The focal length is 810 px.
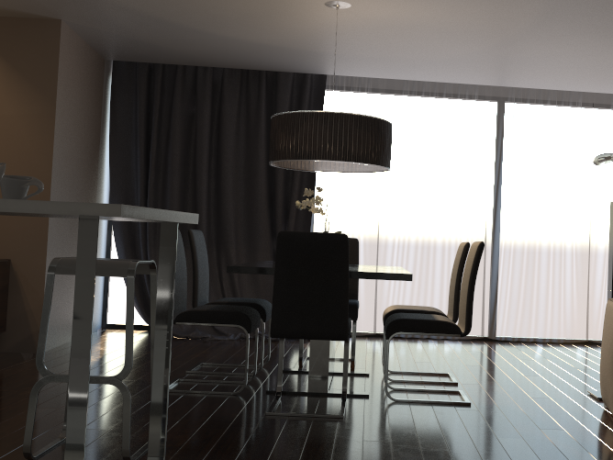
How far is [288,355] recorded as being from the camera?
6531 mm

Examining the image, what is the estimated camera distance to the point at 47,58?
625 cm

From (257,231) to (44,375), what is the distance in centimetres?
459

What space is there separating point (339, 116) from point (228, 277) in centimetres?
322

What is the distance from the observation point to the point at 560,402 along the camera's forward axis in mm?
4855

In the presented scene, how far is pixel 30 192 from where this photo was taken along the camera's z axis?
6.24m

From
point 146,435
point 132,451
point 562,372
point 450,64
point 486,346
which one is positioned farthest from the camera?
point 486,346

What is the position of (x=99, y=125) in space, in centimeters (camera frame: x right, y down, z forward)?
(-186, -95, 753)

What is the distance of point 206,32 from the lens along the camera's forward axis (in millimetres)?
6335

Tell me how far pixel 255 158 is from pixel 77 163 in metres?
1.68

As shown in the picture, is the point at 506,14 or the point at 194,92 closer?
the point at 506,14

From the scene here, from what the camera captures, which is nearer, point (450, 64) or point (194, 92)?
point (450, 64)

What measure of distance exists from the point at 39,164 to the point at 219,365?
2.03 m

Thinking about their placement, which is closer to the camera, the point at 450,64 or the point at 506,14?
the point at 506,14

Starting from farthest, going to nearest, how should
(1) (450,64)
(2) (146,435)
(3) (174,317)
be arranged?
1. (1) (450,64)
2. (3) (174,317)
3. (2) (146,435)

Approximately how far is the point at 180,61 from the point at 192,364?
2.95m

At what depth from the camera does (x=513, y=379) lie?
5679 millimetres

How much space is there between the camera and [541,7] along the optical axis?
5.08m

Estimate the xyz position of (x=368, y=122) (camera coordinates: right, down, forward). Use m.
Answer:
(0.39, -0.67, 5.01)

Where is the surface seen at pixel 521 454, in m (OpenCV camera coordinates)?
(0.97, 1.01, 3.59)

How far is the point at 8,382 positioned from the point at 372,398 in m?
2.16

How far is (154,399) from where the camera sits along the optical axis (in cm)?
320

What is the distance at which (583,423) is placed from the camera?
426 centimetres
